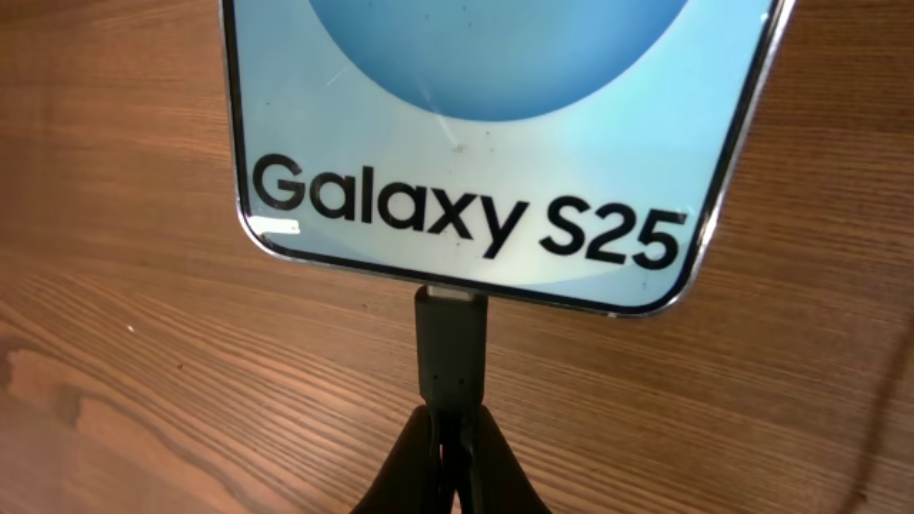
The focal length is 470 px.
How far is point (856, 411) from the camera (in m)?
0.20
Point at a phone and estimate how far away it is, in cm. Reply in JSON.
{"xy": [487, 143], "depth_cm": 5.8}
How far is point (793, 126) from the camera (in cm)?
20.4
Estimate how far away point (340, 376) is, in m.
0.31
